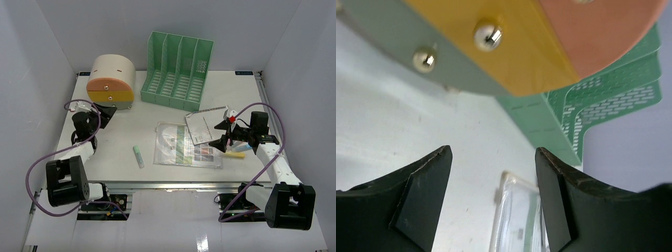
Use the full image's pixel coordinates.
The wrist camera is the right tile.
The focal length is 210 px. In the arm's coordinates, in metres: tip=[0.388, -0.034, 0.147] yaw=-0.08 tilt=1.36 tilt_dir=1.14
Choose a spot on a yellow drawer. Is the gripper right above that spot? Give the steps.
Yellow drawer: pixel (493, 42)
Going straight down, the gripper lands at: (391, 161)
Gap right in the picture ~ -0.016 m, ignoring height (the point only appears right of the landing spot because of the viewpoint)
Gap up in the picture ~ 0.077 m
Picture right, in the arm's axes = (cos(yaw), sin(yaw)) = (cos(-0.08), sin(-0.08)) = (0.997, -0.080)
Picture up, in the arm's axes = (-sin(yaw), cos(yaw)) = (0.080, 0.997)
Move = gap right * picture right + gap up * picture up = -0.016 * (0.997, -0.080) + 0.077 * (0.080, 0.997) = (-0.010, 0.078) m
Goal = tip + move = (0.388, -0.034) + (-0.010, 0.078) = (0.378, 0.044) m
Distance to move = sqrt((-0.010)**2 + 0.078**2) = 0.079 m
Lined up (within 0.02 m)? 0.079 >= 0.02, so no
